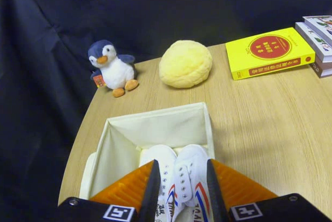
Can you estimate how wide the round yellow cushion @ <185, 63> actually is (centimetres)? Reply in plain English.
I'd say 15.5 centimetres.
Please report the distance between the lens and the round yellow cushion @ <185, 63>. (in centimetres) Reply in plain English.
Close to 48.4 centimetres.
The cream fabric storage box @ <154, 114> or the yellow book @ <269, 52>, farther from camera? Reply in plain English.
The more distant is the yellow book.
